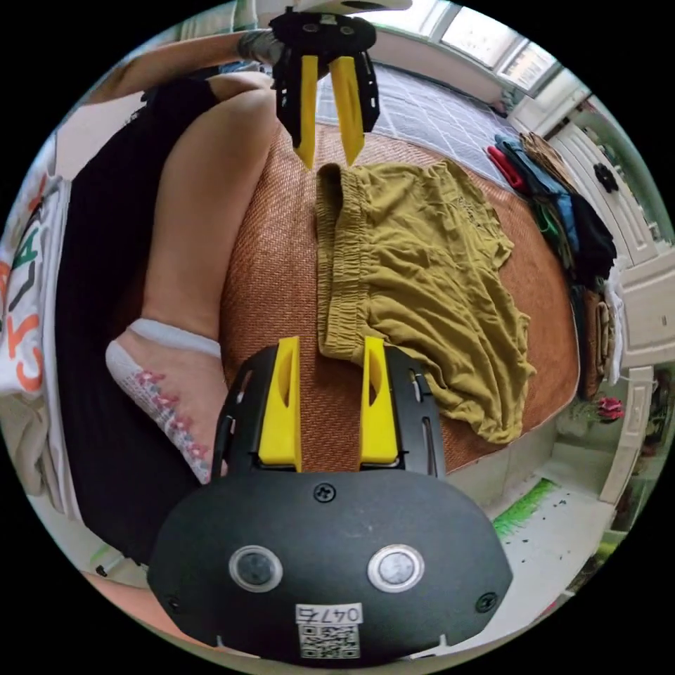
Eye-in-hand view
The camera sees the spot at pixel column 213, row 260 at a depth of 189 millimeters.
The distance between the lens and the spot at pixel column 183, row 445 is 130 millimeters.
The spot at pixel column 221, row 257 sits 198 millimeters from the camera.
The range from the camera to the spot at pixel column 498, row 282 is 272 millimeters.
